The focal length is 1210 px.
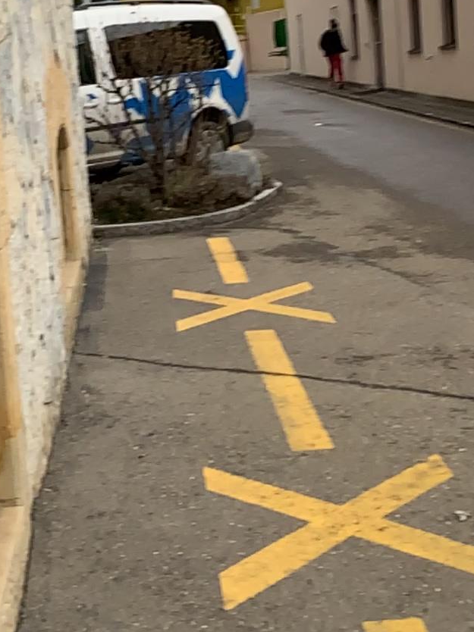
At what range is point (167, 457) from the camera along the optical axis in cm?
427

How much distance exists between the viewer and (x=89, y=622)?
310 cm

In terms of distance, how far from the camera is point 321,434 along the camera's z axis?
14.5 ft

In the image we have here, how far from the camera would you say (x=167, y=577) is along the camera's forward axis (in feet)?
11.0

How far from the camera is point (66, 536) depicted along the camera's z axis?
11.8 ft
